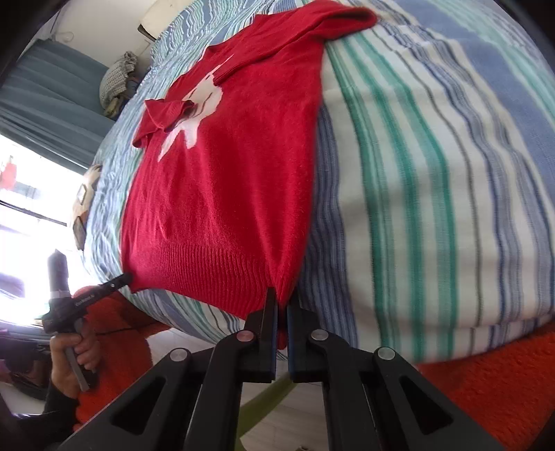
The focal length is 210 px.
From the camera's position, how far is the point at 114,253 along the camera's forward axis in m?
0.31

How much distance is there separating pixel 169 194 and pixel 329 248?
6.99 inches

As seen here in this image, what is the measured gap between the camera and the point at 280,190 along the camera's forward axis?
0.419 feet

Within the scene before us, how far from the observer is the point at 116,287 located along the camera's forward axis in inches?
9.46

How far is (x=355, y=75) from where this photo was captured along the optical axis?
0.13m

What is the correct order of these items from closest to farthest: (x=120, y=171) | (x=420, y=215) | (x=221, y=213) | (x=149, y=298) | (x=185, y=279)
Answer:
(x=420, y=215)
(x=221, y=213)
(x=185, y=279)
(x=149, y=298)
(x=120, y=171)

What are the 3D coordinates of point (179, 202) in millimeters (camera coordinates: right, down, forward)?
(-99, -35, 191)

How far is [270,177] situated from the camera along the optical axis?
0.13 metres

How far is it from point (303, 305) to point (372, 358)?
63 millimetres

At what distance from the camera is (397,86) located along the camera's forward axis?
0.11 meters

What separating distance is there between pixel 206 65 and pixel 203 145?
0.918ft

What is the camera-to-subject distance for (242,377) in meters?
0.06

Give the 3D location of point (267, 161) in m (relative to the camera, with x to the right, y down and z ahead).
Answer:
(-0.009, -0.052, 0.138)

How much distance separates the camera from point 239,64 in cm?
20.1

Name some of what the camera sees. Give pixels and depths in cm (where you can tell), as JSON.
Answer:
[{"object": "window", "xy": [21, 215]}, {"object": "sweater", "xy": [236, 173], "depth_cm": 15.2}]

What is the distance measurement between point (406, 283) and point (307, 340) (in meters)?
0.06

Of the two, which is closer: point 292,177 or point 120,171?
point 292,177

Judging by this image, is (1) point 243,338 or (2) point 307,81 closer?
(1) point 243,338
